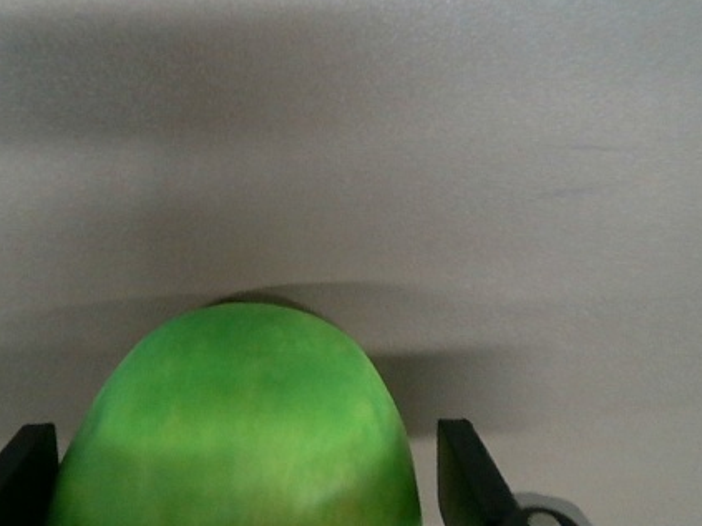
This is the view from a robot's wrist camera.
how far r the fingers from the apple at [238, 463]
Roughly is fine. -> About 5 centimeters.
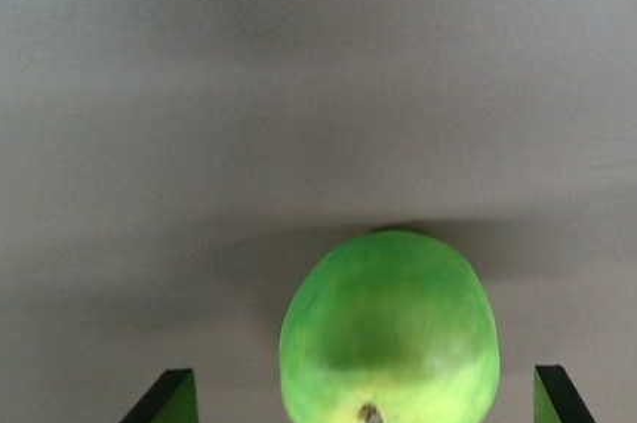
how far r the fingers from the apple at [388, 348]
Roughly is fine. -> About 2 centimeters.
